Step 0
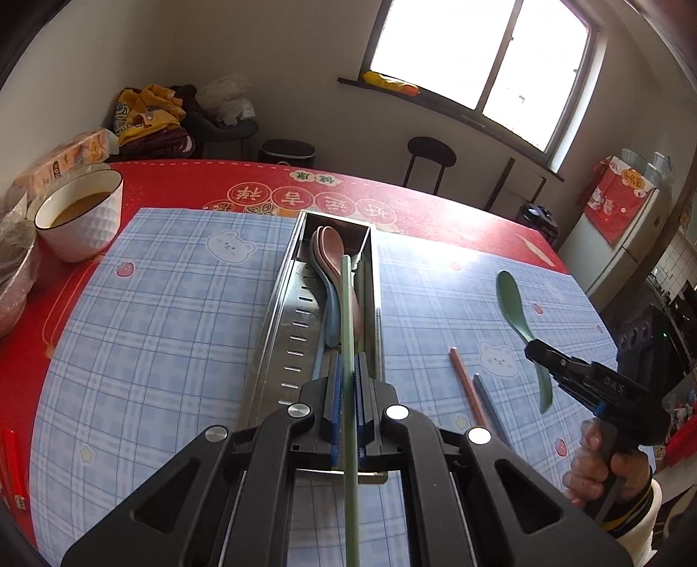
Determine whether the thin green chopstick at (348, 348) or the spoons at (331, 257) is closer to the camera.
The thin green chopstick.
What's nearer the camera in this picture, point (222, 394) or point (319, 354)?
Point (222, 394).
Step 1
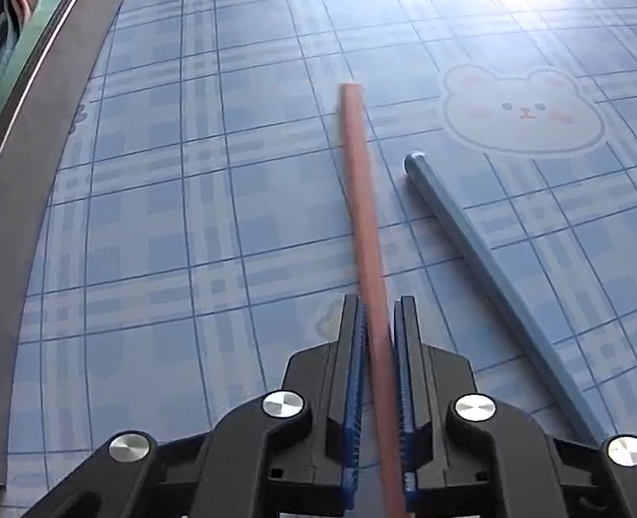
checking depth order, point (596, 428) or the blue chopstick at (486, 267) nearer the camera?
Point (596, 428).
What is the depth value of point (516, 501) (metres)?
0.06 m.
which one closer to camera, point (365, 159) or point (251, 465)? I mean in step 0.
Point (251, 465).
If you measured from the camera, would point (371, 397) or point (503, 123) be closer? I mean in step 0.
Point (371, 397).
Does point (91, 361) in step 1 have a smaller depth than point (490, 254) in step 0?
Yes.
